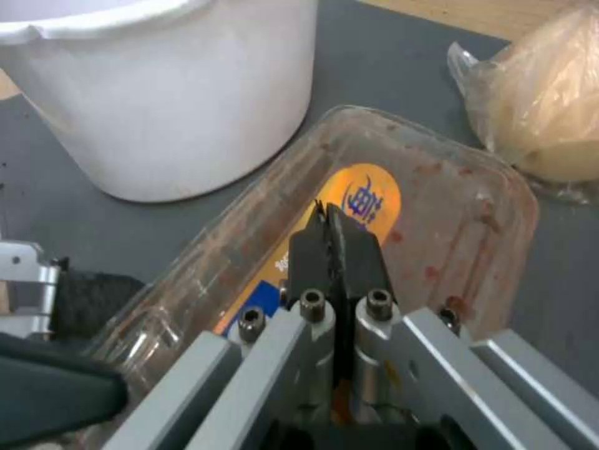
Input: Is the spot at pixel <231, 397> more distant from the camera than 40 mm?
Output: yes
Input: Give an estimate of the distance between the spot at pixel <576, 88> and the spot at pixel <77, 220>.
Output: 295 mm
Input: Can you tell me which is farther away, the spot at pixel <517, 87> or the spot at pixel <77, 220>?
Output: the spot at pixel <77, 220>
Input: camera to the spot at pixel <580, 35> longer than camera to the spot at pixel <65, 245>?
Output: no
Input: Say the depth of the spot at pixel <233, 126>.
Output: 173 mm
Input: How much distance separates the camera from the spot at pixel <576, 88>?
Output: 143 mm
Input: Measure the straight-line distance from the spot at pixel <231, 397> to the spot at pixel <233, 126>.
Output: 133 mm
